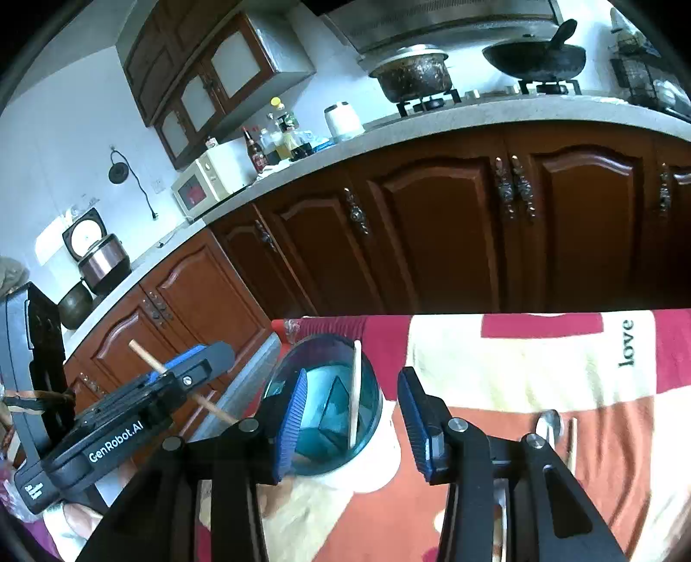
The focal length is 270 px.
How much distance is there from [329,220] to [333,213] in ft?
0.097

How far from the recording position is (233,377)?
1238mm

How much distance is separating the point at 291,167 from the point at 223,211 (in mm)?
443

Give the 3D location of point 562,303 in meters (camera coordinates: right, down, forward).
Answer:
(0.588, -0.011, 0.559)

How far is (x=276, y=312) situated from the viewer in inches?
52.02

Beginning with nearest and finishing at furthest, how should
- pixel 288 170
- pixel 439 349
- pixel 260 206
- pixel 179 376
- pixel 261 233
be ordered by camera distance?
pixel 179 376 → pixel 439 349 → pixel 288 170 → pixel 260 206 → pixel 261 233

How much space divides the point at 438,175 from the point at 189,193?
1.378 meters

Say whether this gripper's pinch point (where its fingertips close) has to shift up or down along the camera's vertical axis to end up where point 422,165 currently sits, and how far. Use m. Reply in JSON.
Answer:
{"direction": "up", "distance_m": 0.359}

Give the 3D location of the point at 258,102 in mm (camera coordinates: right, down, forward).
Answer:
(-447, -1027, 993)

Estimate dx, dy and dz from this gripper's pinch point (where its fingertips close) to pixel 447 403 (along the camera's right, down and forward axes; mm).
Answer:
(115, 76, 152)

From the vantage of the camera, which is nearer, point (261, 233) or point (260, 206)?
point (260, 206)

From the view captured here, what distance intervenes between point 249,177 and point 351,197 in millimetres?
852

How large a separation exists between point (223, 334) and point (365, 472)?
1.173 metres

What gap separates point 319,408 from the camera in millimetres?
261

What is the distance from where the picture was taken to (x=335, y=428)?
24.5cm

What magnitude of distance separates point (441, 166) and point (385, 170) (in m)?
0.137

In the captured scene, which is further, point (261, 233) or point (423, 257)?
point (261, 233)

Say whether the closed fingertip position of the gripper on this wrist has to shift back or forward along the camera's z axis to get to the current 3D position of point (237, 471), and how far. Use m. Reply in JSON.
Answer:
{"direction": "back", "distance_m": 0.071}

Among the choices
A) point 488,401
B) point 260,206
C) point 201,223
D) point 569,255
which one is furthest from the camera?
point 201,223

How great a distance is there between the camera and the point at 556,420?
193 mm

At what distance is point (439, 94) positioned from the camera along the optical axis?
582 millimetres

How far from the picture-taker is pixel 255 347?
4.409ft

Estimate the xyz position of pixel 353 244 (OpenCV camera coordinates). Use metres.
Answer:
(0.018, -0.189, 0.795)

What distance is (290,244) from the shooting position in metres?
0.923

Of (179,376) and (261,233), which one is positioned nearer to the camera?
(179,376)

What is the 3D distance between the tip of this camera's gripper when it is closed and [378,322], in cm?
24.5

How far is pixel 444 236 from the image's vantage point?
63.1 cm
